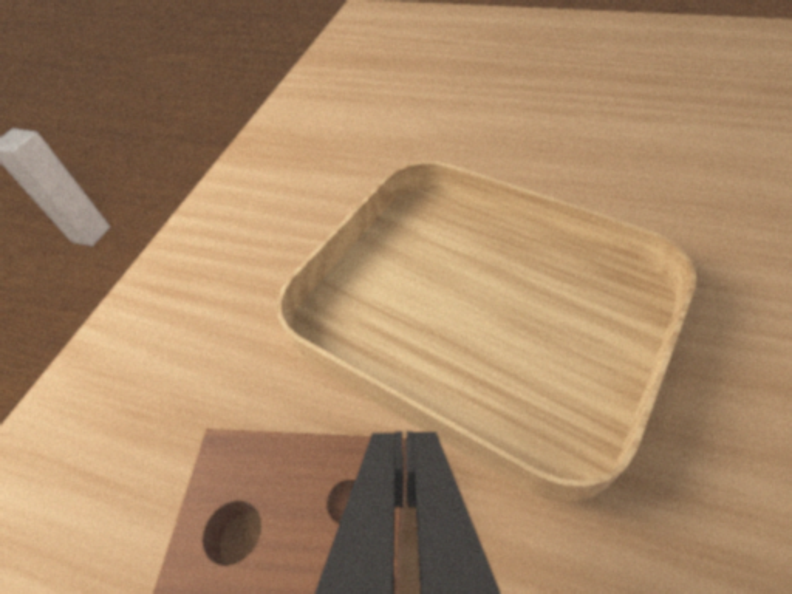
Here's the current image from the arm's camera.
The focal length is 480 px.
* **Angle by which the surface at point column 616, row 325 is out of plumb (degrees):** 90°
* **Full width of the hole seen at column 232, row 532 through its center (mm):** 22 mm
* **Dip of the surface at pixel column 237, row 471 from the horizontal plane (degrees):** 0°
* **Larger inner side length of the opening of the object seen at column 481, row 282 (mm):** 171 mm
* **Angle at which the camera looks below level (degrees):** 53°
